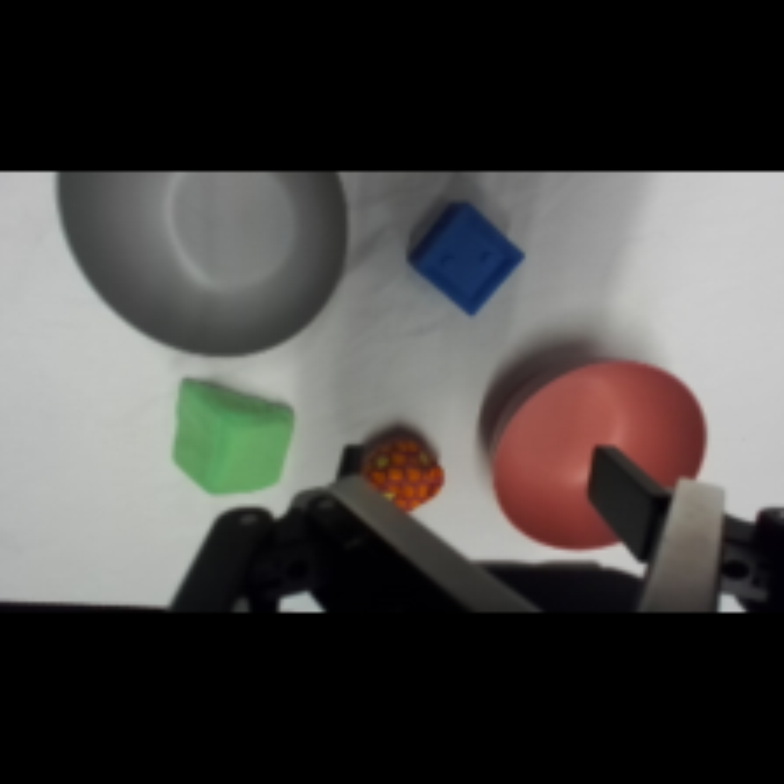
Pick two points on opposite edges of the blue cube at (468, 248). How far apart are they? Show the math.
Real span ≈ 5.1 cm
Endpoints: (438, 284), (488, 226)
Span in pixels = √((488 - 438)² + (284 - 226)²) = 77 px
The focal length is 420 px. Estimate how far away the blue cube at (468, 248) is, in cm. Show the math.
Distance = focal length · real span / span in pixels = 420 · 5.1 / 77 = 27.8 cm
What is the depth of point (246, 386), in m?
0.37
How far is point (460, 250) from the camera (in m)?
0.29
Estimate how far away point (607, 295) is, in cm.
36.0
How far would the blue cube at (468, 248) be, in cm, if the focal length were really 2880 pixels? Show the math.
Distance = focal length · real span / span in pixels = 2880 · 5.1 / 77 = 190.8 cm
